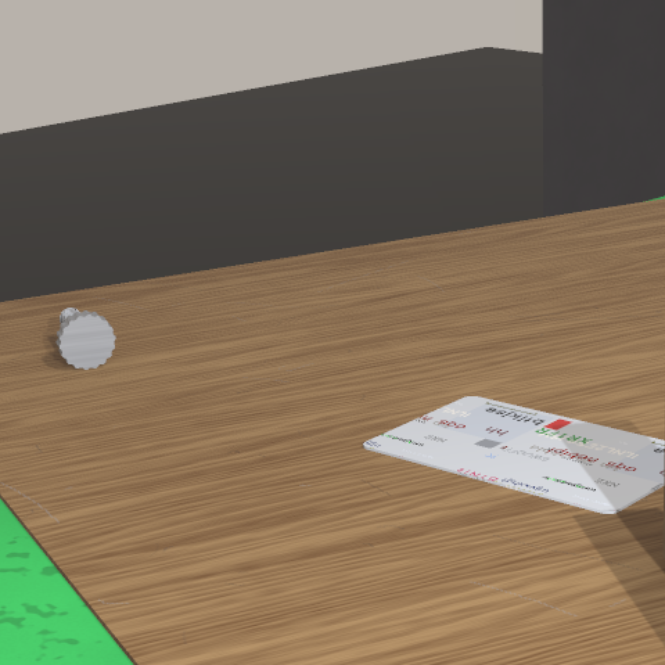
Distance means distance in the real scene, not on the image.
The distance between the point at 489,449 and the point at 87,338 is 15.5 cm.
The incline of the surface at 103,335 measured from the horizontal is 90°.
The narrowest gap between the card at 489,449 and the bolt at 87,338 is 11.6 cm.
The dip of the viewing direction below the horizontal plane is 17°.
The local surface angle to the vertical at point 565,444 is 90°.
